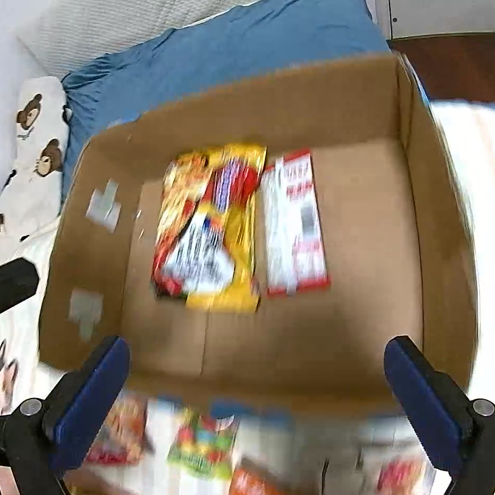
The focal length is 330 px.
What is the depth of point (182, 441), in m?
0.269
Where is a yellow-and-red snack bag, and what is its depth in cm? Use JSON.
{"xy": [211, 227], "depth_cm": 29.1}
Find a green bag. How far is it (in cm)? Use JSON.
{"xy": [201, 447], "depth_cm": 26.0}
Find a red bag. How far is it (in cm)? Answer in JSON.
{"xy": [117, 431], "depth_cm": 29.5}
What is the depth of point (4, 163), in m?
1.031
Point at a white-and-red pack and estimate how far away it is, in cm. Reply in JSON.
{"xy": [295, 222], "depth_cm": 29.3}
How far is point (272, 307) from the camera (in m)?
0.282
